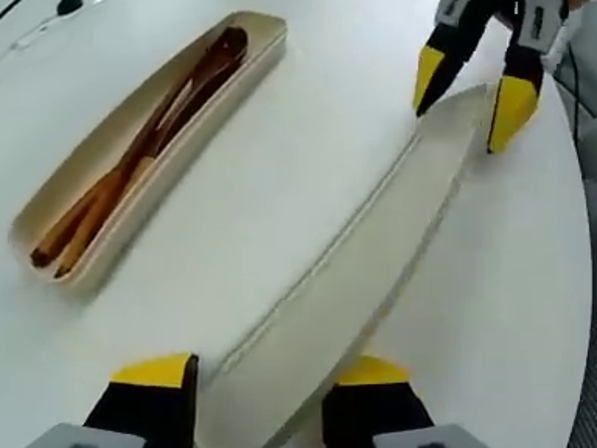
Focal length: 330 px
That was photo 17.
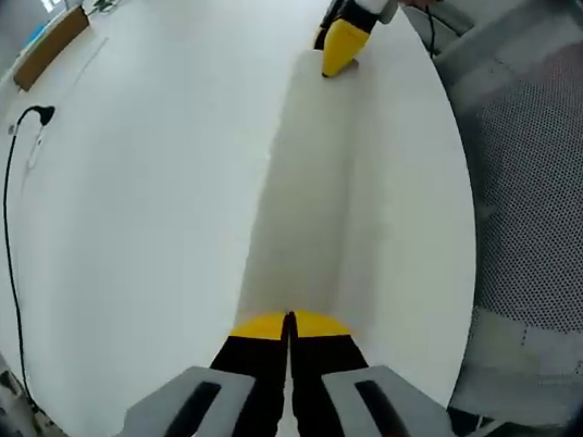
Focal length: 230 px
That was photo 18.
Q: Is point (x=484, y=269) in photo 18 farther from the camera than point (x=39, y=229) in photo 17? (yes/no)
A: Yes
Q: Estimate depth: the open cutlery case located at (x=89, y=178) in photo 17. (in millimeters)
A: About 145 millimeters
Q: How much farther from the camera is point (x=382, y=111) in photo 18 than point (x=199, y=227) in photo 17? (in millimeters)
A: 33 millimeters
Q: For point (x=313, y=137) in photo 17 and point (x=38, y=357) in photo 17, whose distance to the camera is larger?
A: Point (x=313, y=137) in photo 17
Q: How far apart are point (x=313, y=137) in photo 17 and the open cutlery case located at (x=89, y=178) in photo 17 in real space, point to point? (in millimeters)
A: About 127 millimeters
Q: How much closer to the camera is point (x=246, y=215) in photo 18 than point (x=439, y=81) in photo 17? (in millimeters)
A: 33 millimeters
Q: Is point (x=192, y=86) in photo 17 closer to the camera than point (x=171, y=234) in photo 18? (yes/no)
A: No
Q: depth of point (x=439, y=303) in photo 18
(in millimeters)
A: About 147 millimeters
